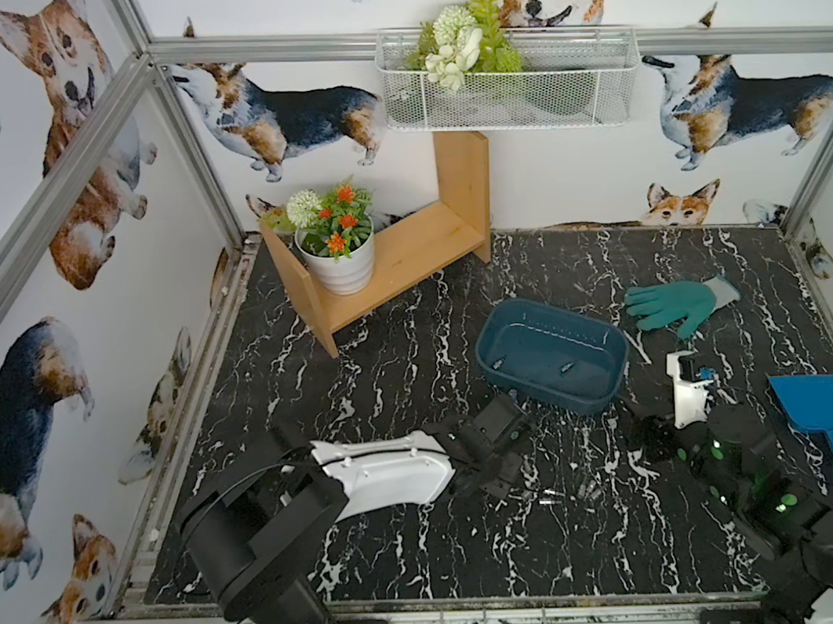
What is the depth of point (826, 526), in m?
0.588
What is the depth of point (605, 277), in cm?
116.9
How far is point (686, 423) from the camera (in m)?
0.735
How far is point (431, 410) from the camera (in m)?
0.980
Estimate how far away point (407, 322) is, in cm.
109.8
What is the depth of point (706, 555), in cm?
83.2
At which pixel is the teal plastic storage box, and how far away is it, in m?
(555, 357), 1.053 m
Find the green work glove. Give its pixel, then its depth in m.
(656, 306), 1.098 m
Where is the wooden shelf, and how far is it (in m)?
(412, 250), 1.138 m
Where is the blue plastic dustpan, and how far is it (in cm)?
(814, 403), 97.8 cm
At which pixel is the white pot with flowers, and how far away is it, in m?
(334, 233), 0.941 m
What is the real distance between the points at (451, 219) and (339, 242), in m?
0.292
